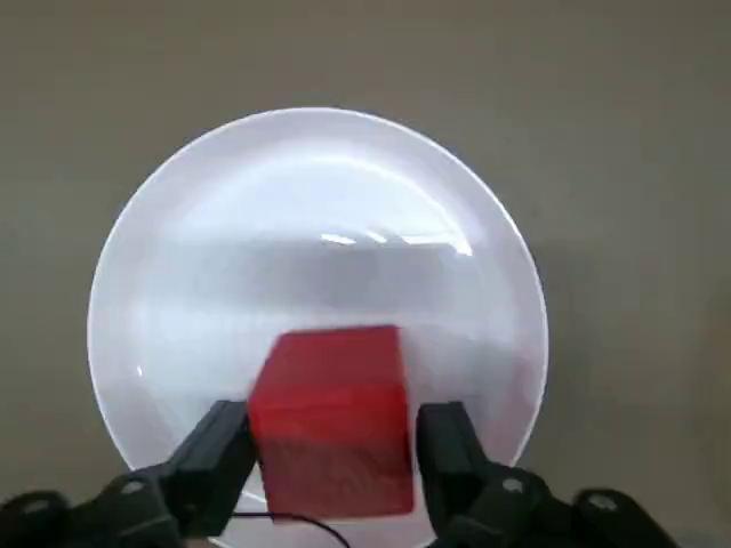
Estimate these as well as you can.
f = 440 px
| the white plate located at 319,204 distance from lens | 7.3 inches. |
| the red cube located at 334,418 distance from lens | 5.1 inches. |
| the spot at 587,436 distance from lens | 7.3 inches. |
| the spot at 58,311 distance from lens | 7.9 inches. |
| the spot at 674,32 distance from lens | 6.9 inches. |
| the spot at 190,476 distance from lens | 4.1 inches. |
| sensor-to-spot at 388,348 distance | 6.4 inches. |
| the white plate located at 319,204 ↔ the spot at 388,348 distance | 2.6 inches. |
